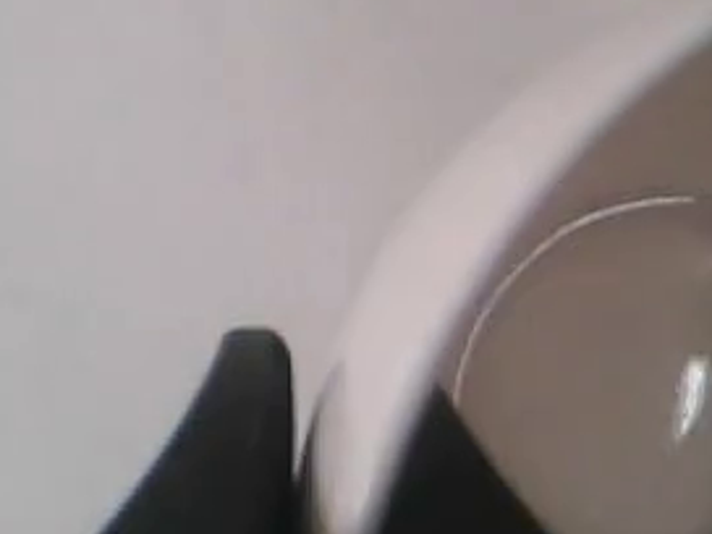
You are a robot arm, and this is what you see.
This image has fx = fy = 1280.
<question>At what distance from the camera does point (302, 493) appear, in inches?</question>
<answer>Somewhere near 3.8 in.</answer>
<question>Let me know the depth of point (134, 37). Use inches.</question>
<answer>It's roughly 7.4 in from the lens.</answer>
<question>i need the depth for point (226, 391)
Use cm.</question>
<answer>10.5 cm.</answer>
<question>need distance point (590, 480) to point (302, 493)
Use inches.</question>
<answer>About 3.7 in apart.</answer>
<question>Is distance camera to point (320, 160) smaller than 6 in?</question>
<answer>no</answer>
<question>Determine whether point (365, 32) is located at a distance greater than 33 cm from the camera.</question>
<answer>no</answer>
